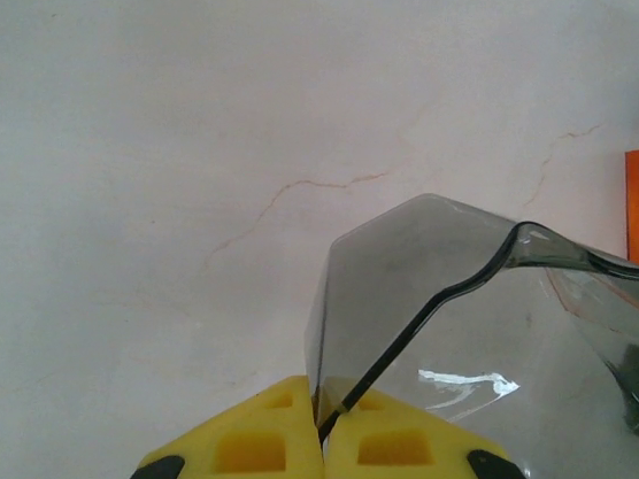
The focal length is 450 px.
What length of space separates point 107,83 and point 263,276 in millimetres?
123

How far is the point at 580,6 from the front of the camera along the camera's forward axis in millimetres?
371

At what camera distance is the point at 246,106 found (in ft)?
0.798

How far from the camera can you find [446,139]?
0.307m

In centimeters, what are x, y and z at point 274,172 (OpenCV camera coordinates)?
(-2.5, -3.7, 25.1)

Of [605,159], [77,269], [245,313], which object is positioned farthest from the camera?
[605,159]

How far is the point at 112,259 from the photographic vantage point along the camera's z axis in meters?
0.214

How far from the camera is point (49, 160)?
20.2 cm

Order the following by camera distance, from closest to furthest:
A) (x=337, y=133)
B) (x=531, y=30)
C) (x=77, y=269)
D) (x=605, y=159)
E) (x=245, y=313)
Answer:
(x=77, y=269) < (x=245, y=313) < (x=337, y=133) < (x=531, y=30) < (x=605, y=159)

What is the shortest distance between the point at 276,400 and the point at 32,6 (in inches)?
8.40

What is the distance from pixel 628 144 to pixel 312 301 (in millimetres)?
339

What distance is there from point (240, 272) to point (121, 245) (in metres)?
0.061

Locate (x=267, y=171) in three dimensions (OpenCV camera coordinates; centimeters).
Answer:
(-2.9, -3.7, 24.9)

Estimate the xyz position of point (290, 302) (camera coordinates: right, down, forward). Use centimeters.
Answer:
(-1.7, 3.6, 25.6)

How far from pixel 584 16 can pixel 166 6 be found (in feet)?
1.119

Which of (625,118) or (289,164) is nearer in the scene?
(289,164)

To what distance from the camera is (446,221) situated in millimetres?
309

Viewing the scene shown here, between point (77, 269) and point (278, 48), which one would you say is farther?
point (278, 48)

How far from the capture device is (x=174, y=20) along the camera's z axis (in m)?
0.225

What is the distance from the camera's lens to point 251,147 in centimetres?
24.5

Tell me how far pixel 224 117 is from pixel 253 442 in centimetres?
19.6

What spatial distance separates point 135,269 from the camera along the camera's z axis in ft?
0.719

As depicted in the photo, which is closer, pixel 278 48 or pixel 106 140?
pixel 106 140
